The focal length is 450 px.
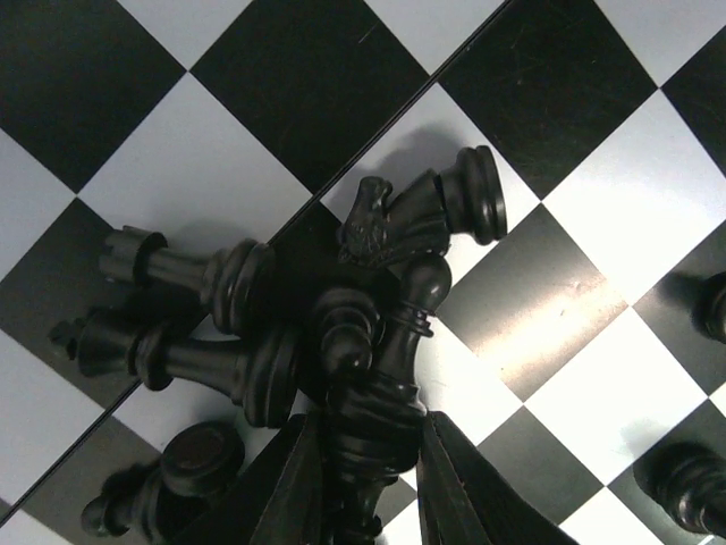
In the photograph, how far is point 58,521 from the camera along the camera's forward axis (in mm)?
98

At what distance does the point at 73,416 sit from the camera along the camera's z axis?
9.3 cm

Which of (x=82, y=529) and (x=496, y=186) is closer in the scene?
(x=496, y=186)

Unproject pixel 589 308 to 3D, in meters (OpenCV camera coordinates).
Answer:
(0.048, 0.007, 0.095)

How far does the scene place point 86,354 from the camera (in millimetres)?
78

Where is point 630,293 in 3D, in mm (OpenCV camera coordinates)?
(57, 4, 95)

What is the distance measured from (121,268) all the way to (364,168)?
0.155 feet

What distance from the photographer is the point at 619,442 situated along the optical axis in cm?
10.3

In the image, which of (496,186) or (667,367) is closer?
(496,186)

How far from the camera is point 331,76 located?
8.2 cm

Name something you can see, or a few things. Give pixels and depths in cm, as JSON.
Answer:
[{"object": "black bishop", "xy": [386, 386], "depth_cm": 8.2}]

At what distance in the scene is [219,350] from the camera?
0.260ft

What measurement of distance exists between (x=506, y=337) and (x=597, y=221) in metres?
0.030

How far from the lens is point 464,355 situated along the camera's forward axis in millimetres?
96

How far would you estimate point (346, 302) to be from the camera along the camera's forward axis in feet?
0.278
